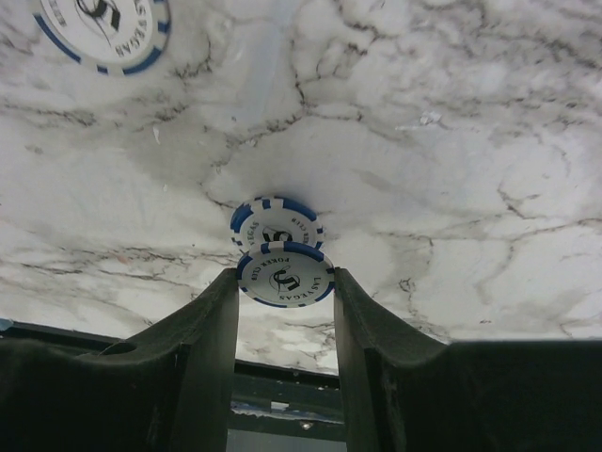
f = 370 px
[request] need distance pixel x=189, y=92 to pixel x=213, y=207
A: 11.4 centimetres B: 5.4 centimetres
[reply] B
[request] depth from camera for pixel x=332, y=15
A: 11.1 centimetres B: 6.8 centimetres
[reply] A
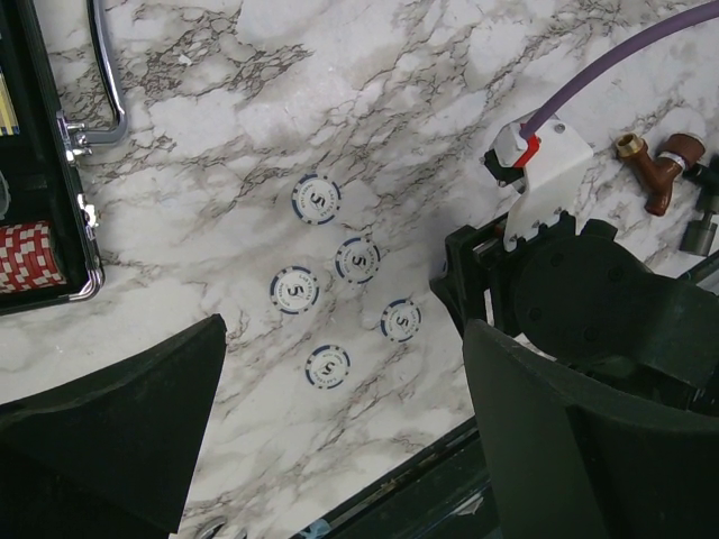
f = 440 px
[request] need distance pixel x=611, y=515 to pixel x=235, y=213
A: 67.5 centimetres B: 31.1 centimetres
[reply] B
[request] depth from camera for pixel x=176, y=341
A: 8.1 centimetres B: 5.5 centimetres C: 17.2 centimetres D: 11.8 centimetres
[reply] D
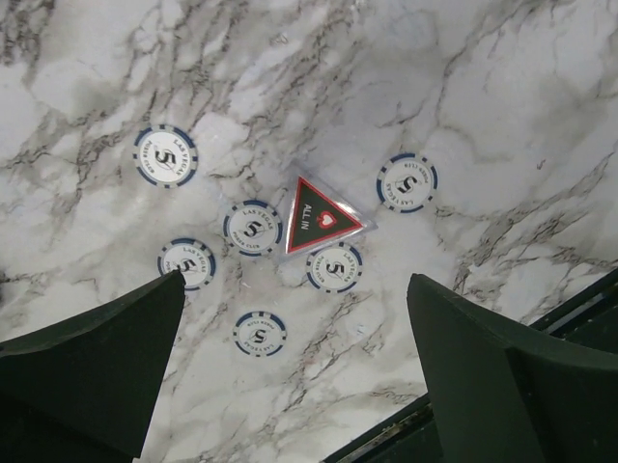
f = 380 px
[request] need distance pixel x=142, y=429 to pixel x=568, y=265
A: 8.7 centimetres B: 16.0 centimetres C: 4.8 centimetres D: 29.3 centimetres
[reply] D
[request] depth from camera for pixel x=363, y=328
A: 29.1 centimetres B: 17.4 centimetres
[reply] A
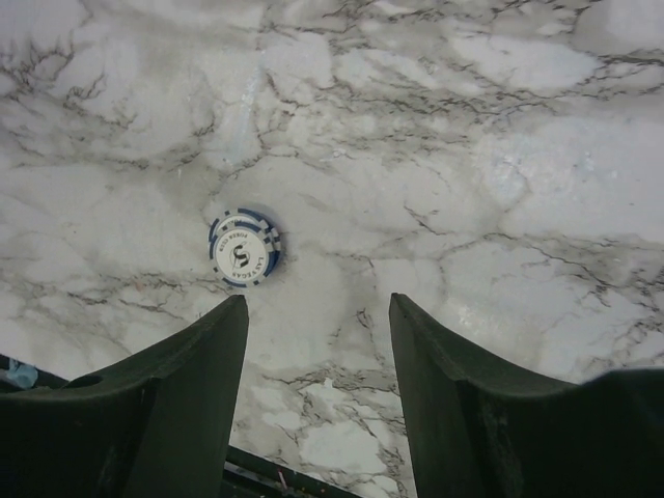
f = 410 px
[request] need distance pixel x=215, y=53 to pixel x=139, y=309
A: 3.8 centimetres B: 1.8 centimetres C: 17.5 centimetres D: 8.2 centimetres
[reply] C
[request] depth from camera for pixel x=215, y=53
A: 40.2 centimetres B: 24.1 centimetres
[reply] B
